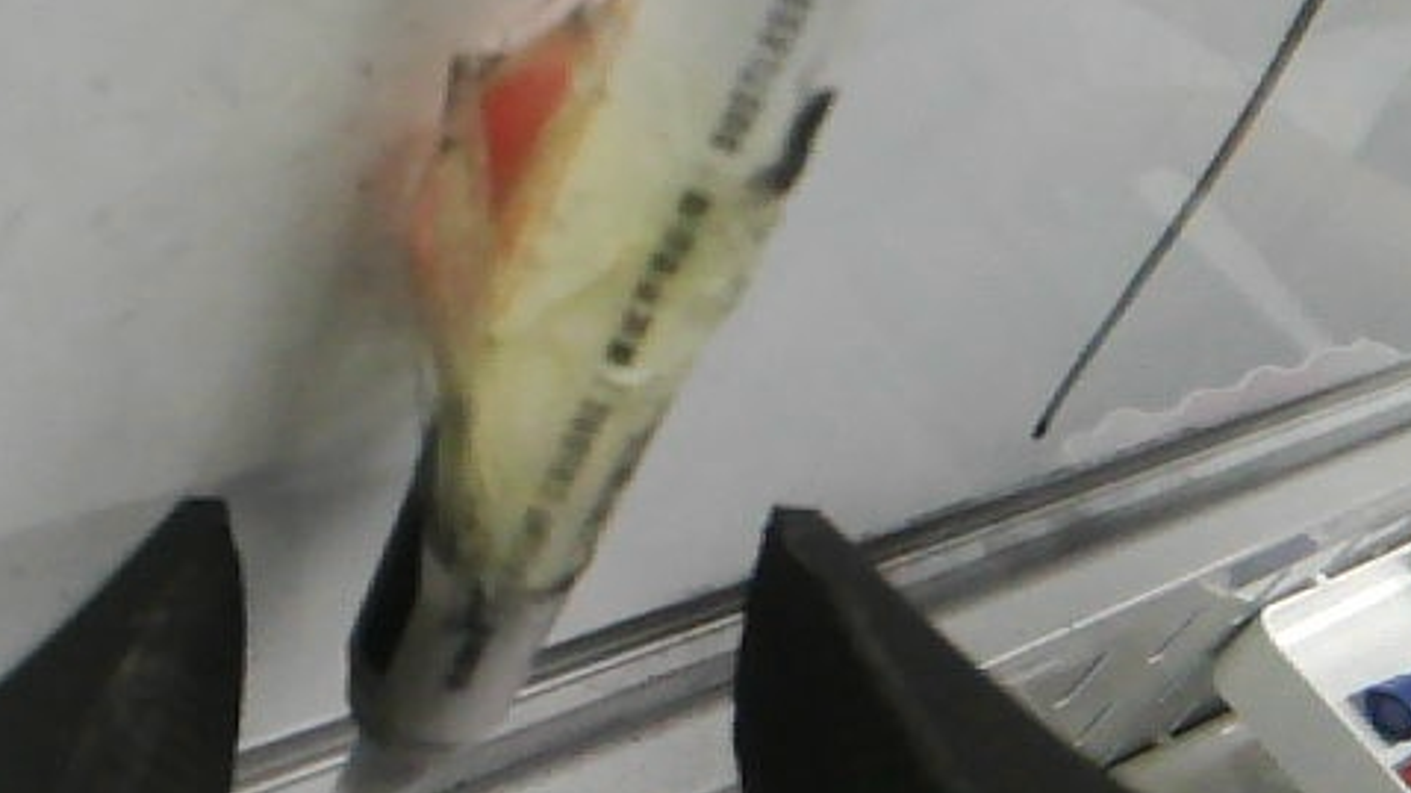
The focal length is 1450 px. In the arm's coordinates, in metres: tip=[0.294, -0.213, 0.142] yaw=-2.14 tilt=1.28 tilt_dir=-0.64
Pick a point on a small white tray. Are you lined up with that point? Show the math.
Small white tray: at (1371, 626)
Spot straight below the gripper: (500, 605)
Gap right in the picture ~ 0.339 m
Gap up in the picture ~ 0.207 m
Picture right, in the arm's axes = (cos(yaw), sin(yaw)) = (cos(-2.14), sin(-2.14)) = (-0.539, -0.842)
Picture up, in the arm's axes = (-sin(yaw), cos(yaw)) = (0.842, -0.539)
Move = gap right * picture right + gap up * picture up = 0.339 * (-0.539, -0.842) + 0.207 * (0.842, -0.539) = (-0.008, -0.397) m
Goal = tip + move = (0.294, -0.213) + (-0.008, -0.397) = (0.286, -0.610) m
Distance to move = sqrt((-0.008)**2 + (-0.397)**2) = 0.397 m
Lined up (within 0.02 m)? 0.397 >= 0.02, so no
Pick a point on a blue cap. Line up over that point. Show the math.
Blue cap: at (1403, 706)
Spot straight below the gripper: (500, 605)
Gap right in the picture ~ 0.329 m
Gap up in the picture ~ 0.175 m (as if seen from straight overhead; perspective puts the point's pixel below the landing spot)
Picture right, in the arm's axes = (cos(yaw), sin(yaw)) = (cos(-2.14), sin(-2.14)) = (-0.539, -0.842)
Picture up, in the arm's axes = (-sin(yaw), cos(yaw)) = (0.842, -0.539)
Move = gap right * picture right + gap up * picture up = 0.329 * (-0.539, -0.842) + 0.175 * (0.842, -0.539) = (-0.030, -0.371) m
Goal = tip + move = (0.294, -0.213) + (-0.030, -0.371) = (0.264, -0.584) m
Distance to move = sqrt((-0.030)**2 + (-0.371)**2) = 0.372 m
Lined up before the move (within 0.02 m)? 0.372 >= 0.02, so no
